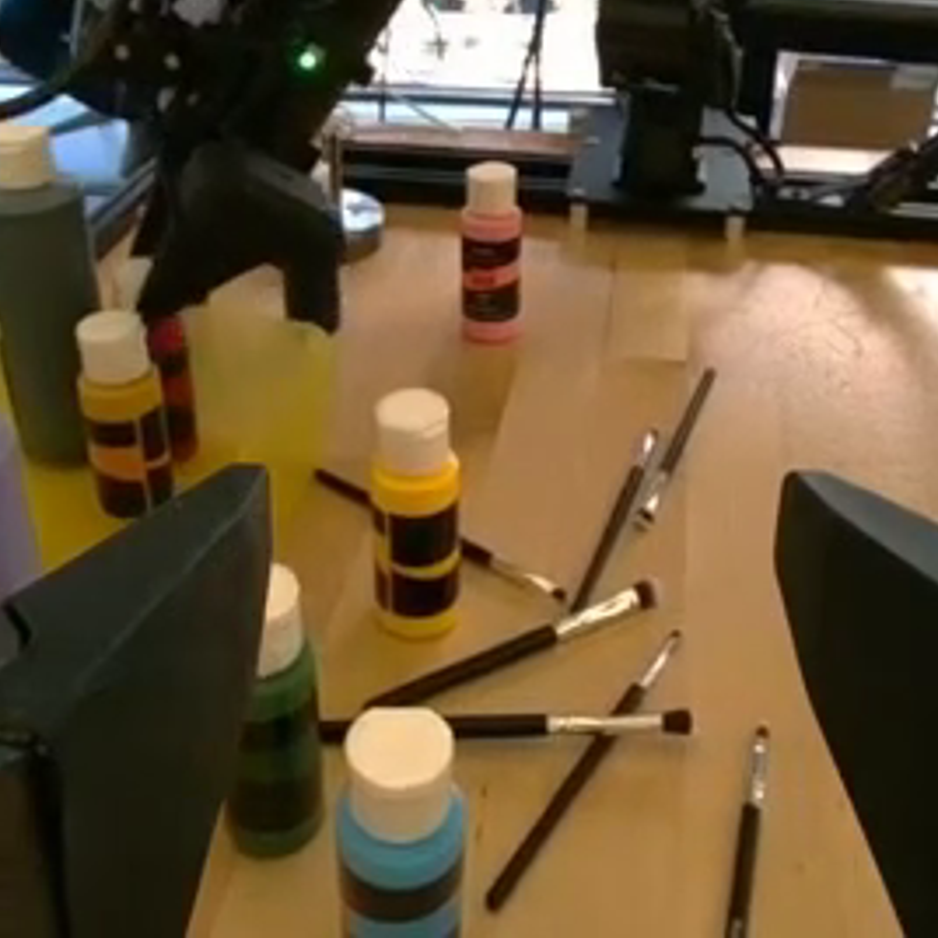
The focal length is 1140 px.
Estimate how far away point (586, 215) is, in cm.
79.8
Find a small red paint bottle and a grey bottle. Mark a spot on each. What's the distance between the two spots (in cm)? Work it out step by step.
Small red paint bottle: at (488, 218), depth ~ 62.3 cm
Grey bottle: at (29, 204), depth ~ 48.8 cm
Gap in the image plane ~ 20.6 cm
Depth gap = 62.3 - 48.8 = 13.5 cm
Distance = sqrt(gap in the image plane**2 + depth gap**2) = sqrt(20.6**2 + 13.5**2) = 24.6 cm
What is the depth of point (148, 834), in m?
0.075
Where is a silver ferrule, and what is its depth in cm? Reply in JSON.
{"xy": [621, 607], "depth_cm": 45.9}
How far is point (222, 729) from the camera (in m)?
0.091
